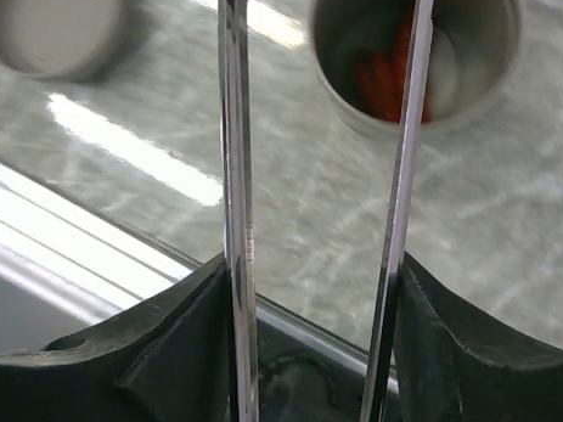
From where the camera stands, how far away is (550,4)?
1.140 feet

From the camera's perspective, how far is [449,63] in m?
0.358

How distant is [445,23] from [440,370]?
340 millimetres

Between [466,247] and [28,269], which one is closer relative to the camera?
[466,247]

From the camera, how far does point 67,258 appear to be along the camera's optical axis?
17.36 inches

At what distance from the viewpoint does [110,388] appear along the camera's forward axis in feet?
0.206

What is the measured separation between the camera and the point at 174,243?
0.424 metres

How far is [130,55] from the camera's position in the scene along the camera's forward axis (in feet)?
1.339

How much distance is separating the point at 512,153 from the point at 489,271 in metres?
0.099

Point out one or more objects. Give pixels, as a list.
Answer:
- grey tub (477,27)

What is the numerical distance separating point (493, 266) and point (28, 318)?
41.0 centimetres

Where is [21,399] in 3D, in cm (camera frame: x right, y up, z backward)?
(-2.6, -1.9, -5.1)

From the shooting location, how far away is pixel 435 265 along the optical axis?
390mm

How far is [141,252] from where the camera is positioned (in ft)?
1.409

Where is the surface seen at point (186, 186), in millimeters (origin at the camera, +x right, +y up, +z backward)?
(-79, 21, -415)

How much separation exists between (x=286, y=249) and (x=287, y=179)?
6.0cm

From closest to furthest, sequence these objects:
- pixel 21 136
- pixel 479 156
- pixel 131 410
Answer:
pixel 131 410 → pixel 479 156 → pixel 21 136

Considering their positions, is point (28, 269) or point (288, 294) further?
point (28, 269)
